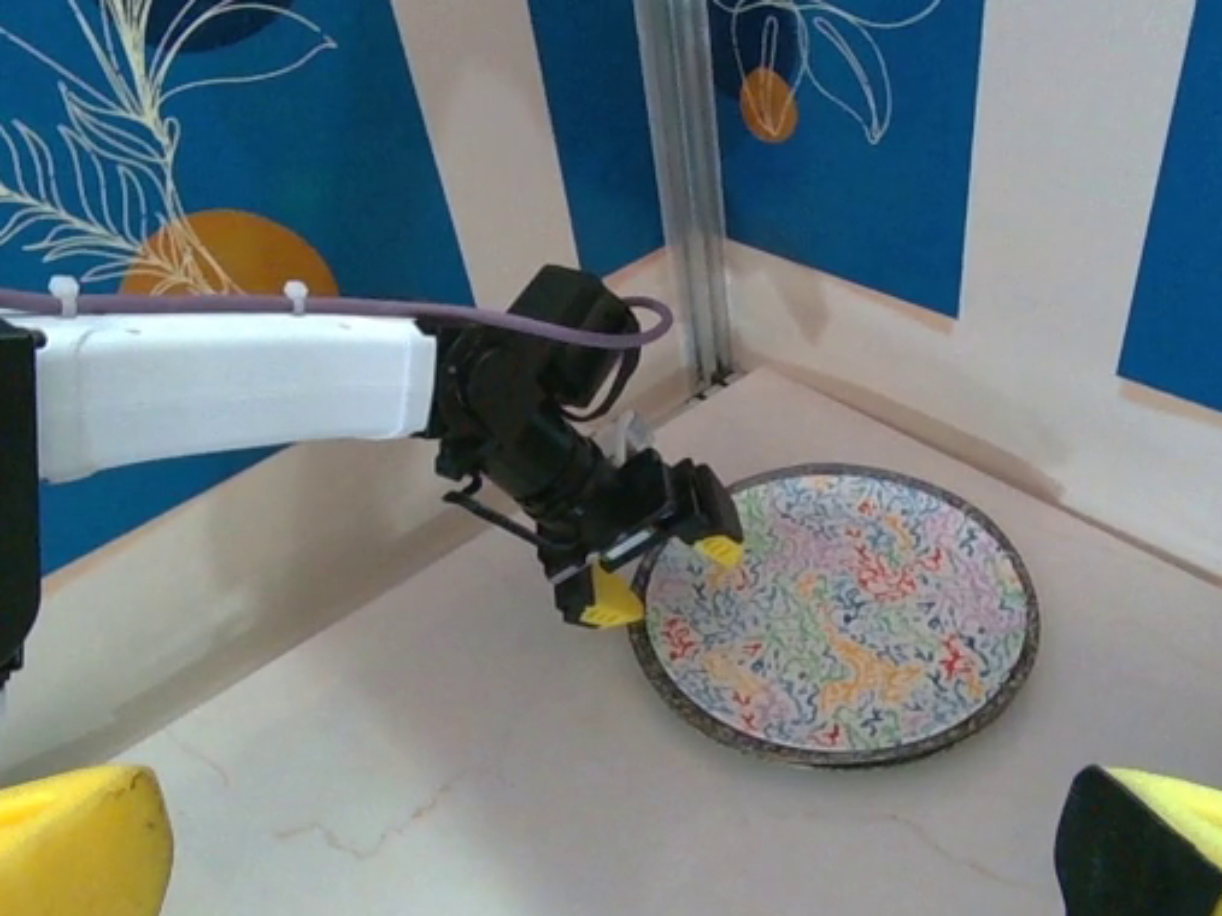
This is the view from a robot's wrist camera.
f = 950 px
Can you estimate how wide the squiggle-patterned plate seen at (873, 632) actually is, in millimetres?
257
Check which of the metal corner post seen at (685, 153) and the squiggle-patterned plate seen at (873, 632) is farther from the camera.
metal corner post
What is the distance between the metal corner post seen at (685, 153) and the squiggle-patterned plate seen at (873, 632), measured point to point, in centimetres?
45.1
